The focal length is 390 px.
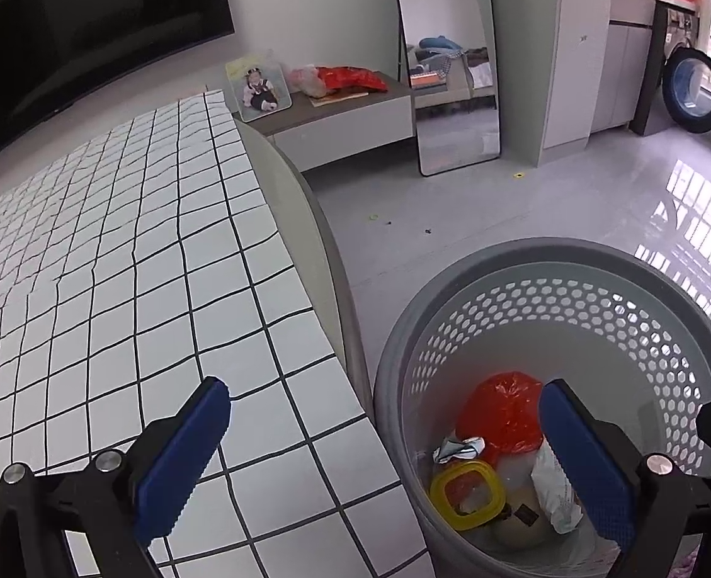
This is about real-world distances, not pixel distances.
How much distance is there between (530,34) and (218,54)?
1202mm

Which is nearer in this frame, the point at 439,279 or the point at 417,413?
the point at 439,279

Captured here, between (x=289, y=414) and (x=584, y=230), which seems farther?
(x=584, y=230)

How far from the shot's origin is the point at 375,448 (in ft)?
0.57

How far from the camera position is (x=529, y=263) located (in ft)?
0.94

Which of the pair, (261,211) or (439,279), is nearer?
(439,279)

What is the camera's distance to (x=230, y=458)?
17.8 cm

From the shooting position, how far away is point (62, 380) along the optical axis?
0.723 ft

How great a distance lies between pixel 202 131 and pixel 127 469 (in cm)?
47.1

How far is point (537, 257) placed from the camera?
28.3 cm

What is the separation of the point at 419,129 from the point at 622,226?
916mm

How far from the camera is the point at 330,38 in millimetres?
1247

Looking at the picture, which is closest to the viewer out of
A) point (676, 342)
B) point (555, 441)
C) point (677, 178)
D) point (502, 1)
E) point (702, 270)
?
point (555, 441)

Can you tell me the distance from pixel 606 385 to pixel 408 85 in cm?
135.7

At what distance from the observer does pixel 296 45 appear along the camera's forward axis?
1.23 metres

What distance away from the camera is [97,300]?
268mm

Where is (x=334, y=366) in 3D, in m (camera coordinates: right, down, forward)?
(-0.012, 0.041, 0.205)

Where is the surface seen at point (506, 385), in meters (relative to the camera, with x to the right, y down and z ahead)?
(0.153, 0.101, 0.367)

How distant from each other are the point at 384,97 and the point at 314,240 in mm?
1214

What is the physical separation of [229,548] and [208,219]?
0.25 meters

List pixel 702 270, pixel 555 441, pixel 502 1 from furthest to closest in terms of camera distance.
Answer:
1. pixel 502 1
2. pixel 702 270
3. pixel 555 441

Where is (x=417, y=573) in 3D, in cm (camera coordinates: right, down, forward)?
(2.6, 13.4, 14.3)

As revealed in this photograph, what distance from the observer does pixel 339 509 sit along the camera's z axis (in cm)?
15.6
